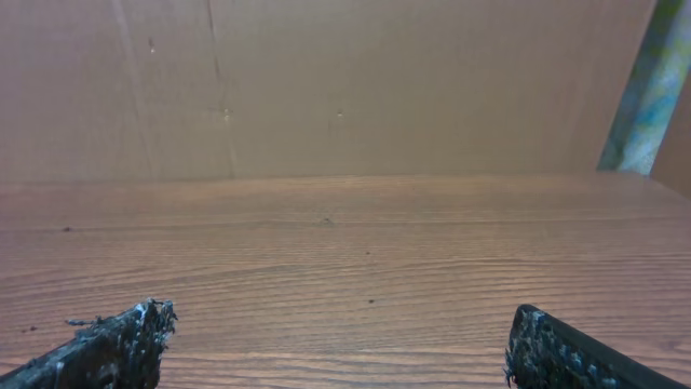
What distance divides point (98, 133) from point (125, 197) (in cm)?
12.9

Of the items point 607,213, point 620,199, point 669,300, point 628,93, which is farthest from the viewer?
point 628,93

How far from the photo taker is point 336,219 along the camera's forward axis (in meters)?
0.494

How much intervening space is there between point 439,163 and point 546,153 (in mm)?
192

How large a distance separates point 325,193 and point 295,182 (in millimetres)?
75

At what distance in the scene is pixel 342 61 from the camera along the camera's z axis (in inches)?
21.84

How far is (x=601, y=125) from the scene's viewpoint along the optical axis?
602mm

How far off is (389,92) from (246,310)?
403mm

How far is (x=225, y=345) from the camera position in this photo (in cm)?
30.6

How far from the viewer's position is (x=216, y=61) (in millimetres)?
553

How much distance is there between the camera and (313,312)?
1.110 ft

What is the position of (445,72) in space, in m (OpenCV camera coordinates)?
(0.165, -0.193, 0.563)

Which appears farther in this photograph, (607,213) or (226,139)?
(226,139)

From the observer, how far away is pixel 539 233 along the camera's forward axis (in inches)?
17.71

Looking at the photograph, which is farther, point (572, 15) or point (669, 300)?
point (572, 15)

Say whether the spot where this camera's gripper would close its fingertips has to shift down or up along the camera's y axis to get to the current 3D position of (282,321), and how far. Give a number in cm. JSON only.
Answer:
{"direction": "down", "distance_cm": 8.6}

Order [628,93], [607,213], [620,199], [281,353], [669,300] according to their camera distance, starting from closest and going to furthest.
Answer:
[281,353], [669,300], [607,213], [620,199], [628,93]

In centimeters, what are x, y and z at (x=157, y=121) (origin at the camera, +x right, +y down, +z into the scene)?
(-31.6, -12.1, 59.3)

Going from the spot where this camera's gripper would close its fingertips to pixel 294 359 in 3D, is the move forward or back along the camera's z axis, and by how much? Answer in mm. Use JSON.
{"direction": "forward", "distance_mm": 197}

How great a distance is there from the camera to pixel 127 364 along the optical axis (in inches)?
3.10

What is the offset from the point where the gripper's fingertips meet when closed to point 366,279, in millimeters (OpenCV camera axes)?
(26, 59, 286)

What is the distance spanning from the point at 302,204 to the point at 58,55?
45.1 centimetres

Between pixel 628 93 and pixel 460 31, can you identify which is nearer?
pixel 460 31

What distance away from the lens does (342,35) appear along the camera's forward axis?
21.19 inches

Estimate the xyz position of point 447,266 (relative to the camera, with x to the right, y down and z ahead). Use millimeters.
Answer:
(119, 83, 397)

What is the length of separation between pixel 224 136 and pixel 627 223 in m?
0.622

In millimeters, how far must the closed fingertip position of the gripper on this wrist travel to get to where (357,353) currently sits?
225
